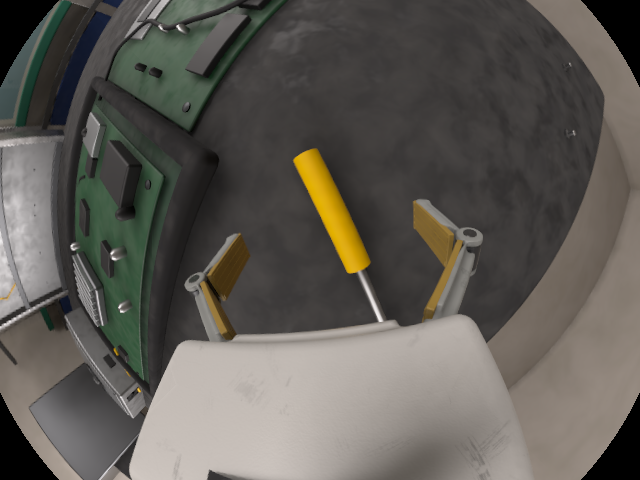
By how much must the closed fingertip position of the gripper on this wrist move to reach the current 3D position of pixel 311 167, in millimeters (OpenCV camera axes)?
(-14, -61, 25)

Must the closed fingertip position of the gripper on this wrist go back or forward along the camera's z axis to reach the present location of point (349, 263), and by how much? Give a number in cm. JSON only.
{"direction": "forward", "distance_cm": 4.1}

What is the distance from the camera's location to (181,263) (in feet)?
0.974

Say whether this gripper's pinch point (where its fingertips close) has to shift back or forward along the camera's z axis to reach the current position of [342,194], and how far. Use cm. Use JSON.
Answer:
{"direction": "forward", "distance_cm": 5.2}

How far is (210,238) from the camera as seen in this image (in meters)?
0.272

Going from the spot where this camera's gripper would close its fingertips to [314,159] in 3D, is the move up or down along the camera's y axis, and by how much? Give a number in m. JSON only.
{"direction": "up", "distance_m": 0.069}

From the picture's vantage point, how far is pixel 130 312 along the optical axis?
0.356 m

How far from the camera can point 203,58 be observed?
7.37 inches

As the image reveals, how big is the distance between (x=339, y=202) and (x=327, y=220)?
0.069 feet

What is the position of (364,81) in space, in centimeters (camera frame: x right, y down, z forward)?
(4.9, -17.5, 18.7)

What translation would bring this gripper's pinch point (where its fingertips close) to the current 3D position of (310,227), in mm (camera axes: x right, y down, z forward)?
(-16, -5, 68)

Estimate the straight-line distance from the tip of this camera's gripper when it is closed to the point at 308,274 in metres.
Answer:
0.099

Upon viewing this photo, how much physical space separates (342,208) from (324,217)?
0.020 metres

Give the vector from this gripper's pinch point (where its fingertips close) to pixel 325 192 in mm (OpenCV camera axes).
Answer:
(0, -37, 28)

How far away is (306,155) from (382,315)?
192 mm

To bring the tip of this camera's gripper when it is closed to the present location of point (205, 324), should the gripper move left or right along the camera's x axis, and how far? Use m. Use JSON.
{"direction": "left", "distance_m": 0.066}

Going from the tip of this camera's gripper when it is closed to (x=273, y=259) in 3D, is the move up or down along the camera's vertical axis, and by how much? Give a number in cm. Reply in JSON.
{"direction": "down", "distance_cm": 3.3}

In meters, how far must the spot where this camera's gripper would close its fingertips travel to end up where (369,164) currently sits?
0.093

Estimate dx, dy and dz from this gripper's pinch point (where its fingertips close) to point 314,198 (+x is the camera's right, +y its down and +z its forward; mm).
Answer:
(-11, -32, 35)

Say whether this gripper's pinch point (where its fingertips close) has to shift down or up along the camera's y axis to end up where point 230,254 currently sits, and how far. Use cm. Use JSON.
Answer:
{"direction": "down", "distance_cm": 2.0}
